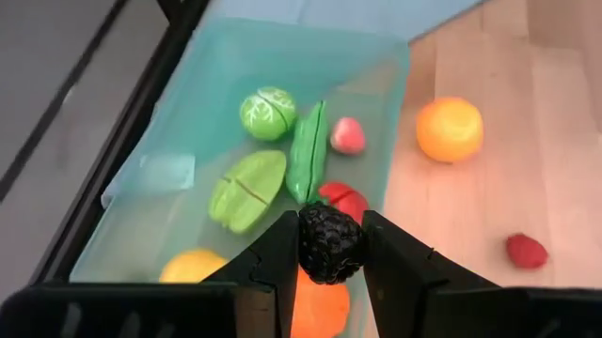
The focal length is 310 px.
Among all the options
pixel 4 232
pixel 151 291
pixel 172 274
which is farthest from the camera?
pixel 4 232

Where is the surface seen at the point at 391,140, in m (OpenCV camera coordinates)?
(0.083, -0.030, 0.289)

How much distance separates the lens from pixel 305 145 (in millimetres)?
263

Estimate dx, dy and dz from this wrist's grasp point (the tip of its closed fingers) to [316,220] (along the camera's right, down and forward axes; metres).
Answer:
(-0.006, -0.003, -0.011)

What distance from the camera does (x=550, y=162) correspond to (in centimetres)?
26.6

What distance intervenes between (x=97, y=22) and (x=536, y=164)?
2.19 m

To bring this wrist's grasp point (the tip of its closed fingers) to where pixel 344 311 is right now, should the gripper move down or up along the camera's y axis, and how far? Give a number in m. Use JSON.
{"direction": "down", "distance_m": 0.073}

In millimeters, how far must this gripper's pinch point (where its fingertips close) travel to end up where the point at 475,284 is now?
56

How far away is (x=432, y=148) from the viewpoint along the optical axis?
25.7cm

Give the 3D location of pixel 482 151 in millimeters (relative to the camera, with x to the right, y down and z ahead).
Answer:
(163, -19, 277)

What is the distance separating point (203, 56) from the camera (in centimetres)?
28.8

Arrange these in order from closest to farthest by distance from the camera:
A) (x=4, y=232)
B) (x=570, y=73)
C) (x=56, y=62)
(x=570, y=73)
(x=4, y=232)
(x=56, y=62)

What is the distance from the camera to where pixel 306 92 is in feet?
1.05

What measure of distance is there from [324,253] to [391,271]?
24 mm

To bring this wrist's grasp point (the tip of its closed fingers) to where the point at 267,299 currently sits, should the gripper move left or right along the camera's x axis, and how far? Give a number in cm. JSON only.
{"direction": "left", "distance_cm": 1.7}

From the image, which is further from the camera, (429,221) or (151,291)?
(429,221)

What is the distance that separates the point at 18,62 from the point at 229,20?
2.08 metres

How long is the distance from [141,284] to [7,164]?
6.212ft

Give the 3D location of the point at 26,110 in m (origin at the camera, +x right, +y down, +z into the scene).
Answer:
(-1.387, -0.310, 1.508)

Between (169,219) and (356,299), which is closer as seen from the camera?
(356,299)

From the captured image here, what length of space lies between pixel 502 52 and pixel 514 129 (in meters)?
0.10

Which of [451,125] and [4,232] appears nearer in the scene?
[451,125]

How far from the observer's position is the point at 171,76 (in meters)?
0.34

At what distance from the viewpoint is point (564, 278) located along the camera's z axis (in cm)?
22.8

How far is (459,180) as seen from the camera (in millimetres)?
268

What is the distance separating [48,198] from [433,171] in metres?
1.57

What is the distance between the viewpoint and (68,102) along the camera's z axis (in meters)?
1.49
